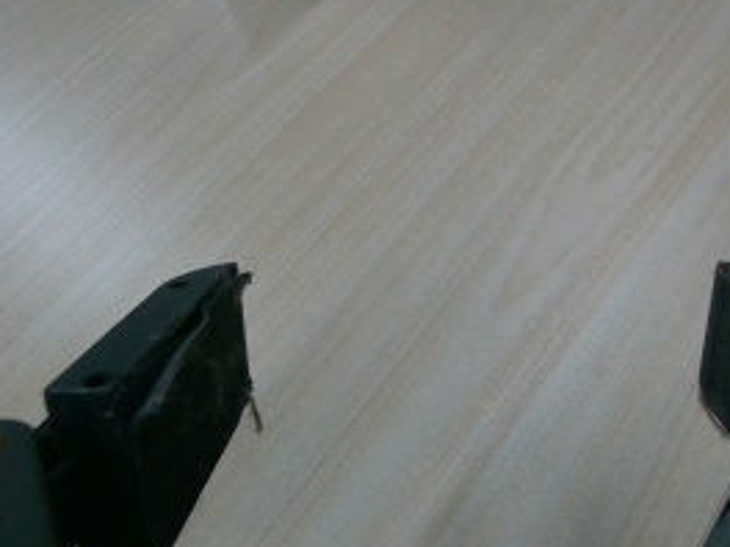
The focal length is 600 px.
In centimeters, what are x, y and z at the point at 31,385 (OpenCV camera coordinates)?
(-10.7, 3.6, 20.6)

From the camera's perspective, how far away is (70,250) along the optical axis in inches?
9.54

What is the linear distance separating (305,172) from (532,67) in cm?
9.2

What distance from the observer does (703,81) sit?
182mm

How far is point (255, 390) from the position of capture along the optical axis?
173mm

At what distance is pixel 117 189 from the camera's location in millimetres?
256

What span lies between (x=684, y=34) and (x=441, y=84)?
0.09 metres

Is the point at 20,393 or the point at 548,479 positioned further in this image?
the point at 20,393

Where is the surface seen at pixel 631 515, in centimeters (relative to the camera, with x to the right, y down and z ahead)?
(5.6, 5.1, 12.2)

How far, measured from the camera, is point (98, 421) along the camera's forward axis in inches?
2.66

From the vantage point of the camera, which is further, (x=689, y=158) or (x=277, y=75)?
(x=277, y=75)

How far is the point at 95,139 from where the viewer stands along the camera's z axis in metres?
0.29

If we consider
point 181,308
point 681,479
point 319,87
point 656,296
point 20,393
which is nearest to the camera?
point 181,308

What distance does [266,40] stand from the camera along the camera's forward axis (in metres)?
0.29

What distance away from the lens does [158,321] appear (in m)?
0.08

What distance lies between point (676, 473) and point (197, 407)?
100 millimetres

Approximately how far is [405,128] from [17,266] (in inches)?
6.30

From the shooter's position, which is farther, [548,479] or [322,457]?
[322,457]

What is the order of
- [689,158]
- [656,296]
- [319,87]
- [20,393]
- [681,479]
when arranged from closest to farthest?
1. [681,479]
2. [656,296]
3. [689,158]
4. [20,393]
5. [319,87]

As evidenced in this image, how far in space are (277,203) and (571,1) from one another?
14.1 centimetres

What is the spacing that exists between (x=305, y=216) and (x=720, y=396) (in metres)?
0.15

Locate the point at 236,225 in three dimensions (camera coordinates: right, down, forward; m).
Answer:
(-0.045, -0.017, 0.218)

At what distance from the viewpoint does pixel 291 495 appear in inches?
5.99
